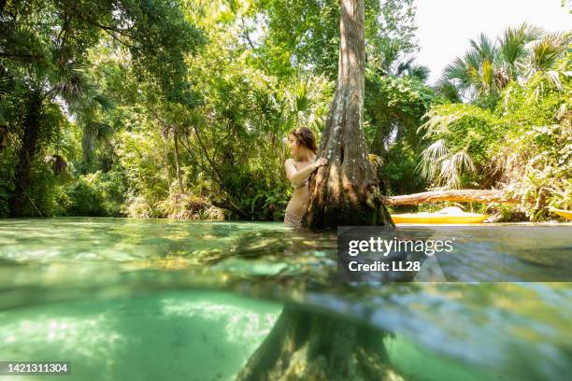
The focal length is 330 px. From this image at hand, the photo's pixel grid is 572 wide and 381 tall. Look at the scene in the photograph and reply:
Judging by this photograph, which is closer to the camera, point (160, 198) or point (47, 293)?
point (47, 293)

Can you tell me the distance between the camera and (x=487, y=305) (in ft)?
3.87

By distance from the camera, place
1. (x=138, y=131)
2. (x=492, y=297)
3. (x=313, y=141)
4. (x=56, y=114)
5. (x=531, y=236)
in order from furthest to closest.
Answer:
(x=138, y=131) > (x=56, y=114) > (x=313, y=141) > (x=531, y=236) > (x=492, y=297)

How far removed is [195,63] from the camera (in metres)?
10.6

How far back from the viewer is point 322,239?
2.94 meters

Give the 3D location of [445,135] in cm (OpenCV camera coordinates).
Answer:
(613, -210, 1277)

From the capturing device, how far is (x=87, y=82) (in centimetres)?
985

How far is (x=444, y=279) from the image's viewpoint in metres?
1.57

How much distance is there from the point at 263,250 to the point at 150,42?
7.47 m

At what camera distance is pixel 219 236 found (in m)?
3.48

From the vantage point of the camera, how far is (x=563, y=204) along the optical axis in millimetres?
6016

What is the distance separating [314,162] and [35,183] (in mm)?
10013

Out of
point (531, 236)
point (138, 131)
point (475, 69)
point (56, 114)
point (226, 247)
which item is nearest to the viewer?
point (226, 247)

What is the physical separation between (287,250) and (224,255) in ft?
1.46

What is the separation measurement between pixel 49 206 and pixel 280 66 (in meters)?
11.6

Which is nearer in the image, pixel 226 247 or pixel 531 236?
pixel 226 247

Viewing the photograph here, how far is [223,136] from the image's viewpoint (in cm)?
1118

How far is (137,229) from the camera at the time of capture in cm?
446

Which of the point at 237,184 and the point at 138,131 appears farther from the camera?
the point at 138,131

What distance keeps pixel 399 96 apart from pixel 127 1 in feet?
42.1

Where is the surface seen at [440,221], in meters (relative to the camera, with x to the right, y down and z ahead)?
(3.05, 0.62, 6.55)

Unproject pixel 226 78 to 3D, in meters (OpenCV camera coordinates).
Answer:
(-1.85, -3.48, 10.34)

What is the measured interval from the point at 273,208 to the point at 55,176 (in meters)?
7.01
